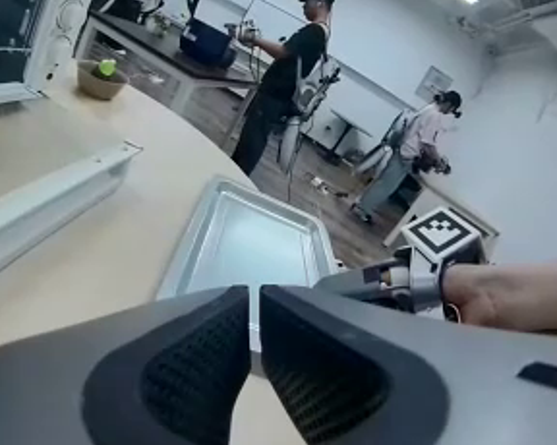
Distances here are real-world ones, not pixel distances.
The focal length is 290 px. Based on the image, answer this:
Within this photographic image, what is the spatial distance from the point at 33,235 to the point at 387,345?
0.925ft

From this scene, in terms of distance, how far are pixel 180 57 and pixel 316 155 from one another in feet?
10.687

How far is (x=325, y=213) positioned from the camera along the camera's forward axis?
296.3 centimetres

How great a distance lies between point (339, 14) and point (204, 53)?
150.00 inches

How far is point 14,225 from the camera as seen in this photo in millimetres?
184

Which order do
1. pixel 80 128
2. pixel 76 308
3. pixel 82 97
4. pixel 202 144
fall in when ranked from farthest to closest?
pixel 202 144, pixel 82 97, pixel 80 128, pixel 76 308

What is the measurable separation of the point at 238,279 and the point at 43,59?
430 millimetres

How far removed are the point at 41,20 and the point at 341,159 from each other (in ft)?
15.378

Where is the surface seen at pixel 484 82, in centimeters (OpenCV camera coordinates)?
(361.6, -219.7, 406.3)

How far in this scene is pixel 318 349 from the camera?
0.288 ft

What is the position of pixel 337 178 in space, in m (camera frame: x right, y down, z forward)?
(0.821, -0.583, 3.977)

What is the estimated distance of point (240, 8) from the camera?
4.042 meters

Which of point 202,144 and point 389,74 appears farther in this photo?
point 389,74

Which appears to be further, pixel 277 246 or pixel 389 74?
pixel 389 74

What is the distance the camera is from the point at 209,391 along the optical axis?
0.311ft

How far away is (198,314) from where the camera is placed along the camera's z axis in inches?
3.65

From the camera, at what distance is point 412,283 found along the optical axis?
286 mm

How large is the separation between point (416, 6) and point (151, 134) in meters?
5.310

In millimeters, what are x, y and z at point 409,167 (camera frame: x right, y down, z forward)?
(1427, -552, 3010)

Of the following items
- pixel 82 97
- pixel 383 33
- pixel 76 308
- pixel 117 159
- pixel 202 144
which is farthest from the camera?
pixel 383 33

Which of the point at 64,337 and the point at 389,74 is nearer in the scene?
the point at 64,337

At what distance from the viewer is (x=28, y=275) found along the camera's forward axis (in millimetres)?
203

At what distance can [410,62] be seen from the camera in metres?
4.167
